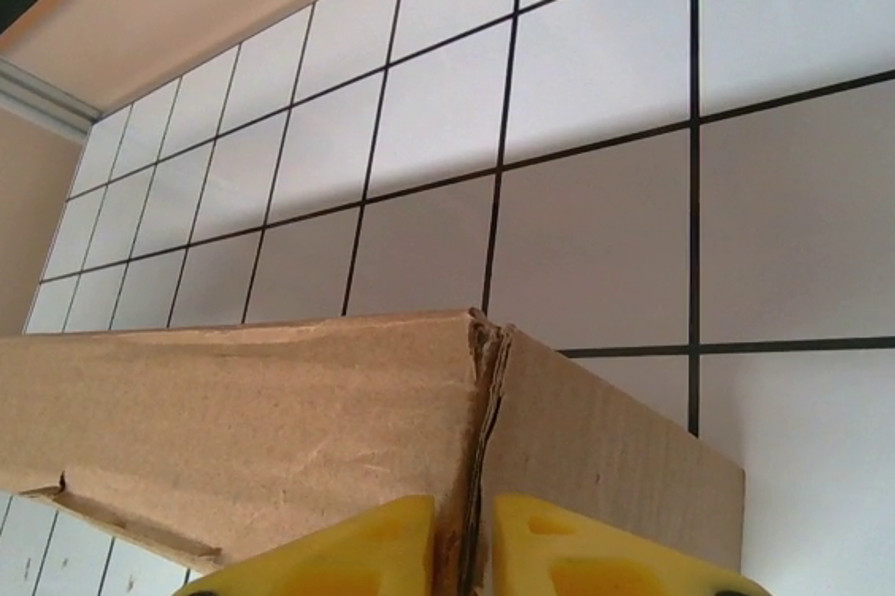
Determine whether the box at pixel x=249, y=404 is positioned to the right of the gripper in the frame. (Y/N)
N
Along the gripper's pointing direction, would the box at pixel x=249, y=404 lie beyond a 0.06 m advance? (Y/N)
N
